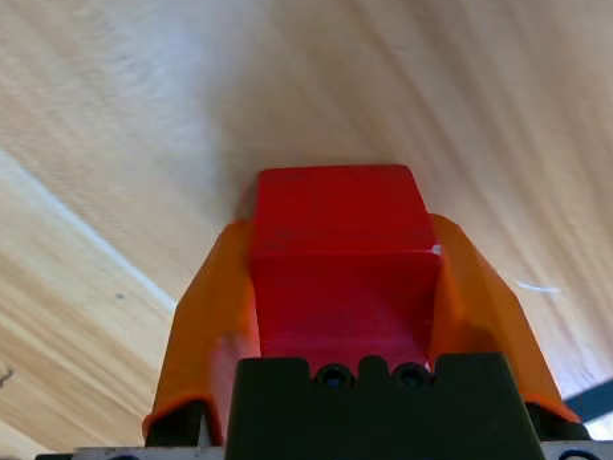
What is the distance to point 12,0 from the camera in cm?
11.6

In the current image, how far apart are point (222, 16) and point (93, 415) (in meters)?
0.155

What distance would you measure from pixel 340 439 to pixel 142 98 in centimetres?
9.7

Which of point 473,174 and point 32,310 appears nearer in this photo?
point 473,174

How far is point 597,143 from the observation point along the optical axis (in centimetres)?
14.1

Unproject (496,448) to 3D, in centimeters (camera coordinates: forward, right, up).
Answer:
(6.8, 2.4, -2.8)

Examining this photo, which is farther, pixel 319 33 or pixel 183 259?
pixel 183 259

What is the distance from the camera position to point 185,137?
13.6 cm

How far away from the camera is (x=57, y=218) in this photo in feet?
0.488

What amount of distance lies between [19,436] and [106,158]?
13.1cm

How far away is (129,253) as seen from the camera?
0.513 ft

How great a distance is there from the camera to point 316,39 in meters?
0.123

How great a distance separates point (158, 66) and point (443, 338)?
9.2cm

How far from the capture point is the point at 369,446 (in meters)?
0.069

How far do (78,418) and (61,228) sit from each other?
3.39 inches

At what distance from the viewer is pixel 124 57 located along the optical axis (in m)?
0.124

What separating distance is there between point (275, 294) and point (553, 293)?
0.103m

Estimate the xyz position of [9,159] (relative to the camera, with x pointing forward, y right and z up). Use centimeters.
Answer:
(13.8, -7.9, 1.9)

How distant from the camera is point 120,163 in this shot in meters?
0.140

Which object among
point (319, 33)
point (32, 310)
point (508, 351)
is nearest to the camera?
point (508, 351)

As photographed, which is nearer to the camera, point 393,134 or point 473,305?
point 473,305

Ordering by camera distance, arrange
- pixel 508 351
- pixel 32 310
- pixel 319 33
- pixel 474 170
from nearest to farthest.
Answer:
pixel 508 351 → pixel 319 33 → pixel 474 170 → pixel 32 310

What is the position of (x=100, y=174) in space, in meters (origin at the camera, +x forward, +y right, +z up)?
(0.141, -0.056, 0.015)
